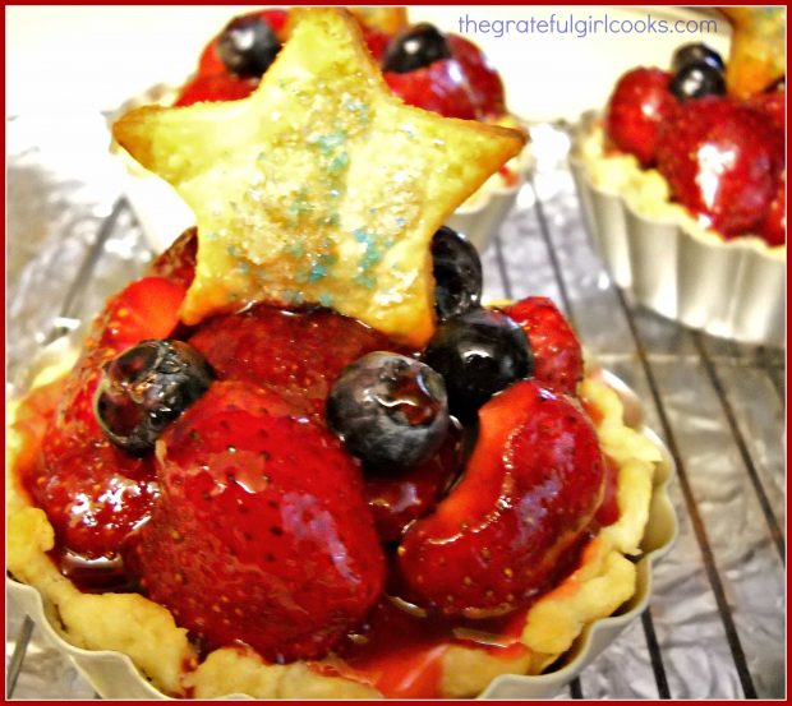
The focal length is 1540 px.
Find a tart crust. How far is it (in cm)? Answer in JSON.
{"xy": [323, 682], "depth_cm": 20.2}
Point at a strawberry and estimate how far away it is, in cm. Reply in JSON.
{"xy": [78, 441], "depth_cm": 22.2}
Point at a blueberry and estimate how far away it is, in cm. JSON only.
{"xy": [388, 411], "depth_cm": 20.2}
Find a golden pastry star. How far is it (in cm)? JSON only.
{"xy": [317, 184], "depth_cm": 21.7}
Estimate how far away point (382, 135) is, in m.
0.218
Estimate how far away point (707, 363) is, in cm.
31.6
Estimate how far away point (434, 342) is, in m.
0.221
